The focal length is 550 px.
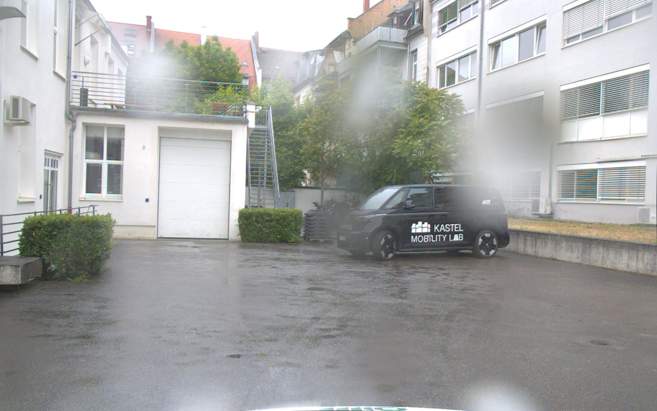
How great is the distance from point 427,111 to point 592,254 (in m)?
14.0

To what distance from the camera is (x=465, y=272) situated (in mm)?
11350

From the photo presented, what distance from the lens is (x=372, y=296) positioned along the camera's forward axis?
8241 mm

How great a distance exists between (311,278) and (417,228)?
5.10 meters

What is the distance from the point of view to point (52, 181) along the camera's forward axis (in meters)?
17.4

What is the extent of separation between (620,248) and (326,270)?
7.05m

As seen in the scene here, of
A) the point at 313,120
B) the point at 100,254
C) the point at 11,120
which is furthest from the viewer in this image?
the point at 313,120

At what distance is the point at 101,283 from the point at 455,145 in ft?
62.3

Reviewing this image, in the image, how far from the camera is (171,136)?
63.3ft

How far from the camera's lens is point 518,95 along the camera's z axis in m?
25.1

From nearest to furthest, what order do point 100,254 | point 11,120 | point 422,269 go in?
point 100,254
point 422,269
point 11,120

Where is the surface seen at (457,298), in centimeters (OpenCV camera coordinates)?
(190, 140, 850)

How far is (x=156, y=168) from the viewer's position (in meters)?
18.5

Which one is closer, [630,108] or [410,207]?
[410,207]

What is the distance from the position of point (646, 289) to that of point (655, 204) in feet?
31.7

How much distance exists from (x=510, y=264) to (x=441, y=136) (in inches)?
498

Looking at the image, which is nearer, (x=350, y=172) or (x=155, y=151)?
(x=155, y=151)

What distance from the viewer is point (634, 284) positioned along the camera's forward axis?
10.4 meters

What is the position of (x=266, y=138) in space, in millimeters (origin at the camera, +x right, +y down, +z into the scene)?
(-3686, -3328, 30220)

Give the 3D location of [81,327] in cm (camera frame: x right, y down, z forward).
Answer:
(-399, 188, 873)

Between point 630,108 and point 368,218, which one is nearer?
point 368,218

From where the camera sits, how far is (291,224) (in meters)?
17.5

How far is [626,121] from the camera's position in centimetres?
1958
